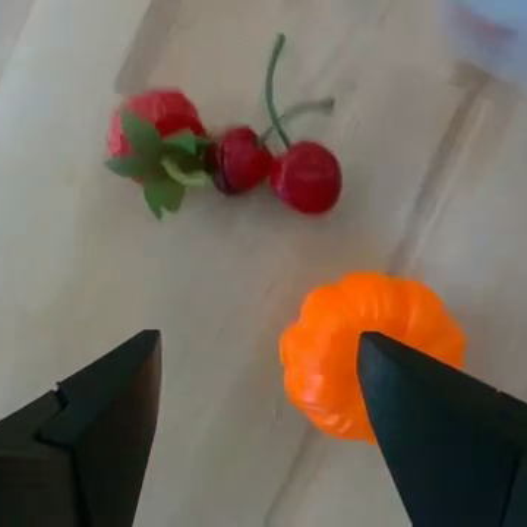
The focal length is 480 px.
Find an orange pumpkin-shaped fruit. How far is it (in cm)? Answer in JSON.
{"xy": [375, 302], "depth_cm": 13.1}
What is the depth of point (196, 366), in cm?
17.4
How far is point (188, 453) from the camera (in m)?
0.175
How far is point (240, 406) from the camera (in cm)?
17.1
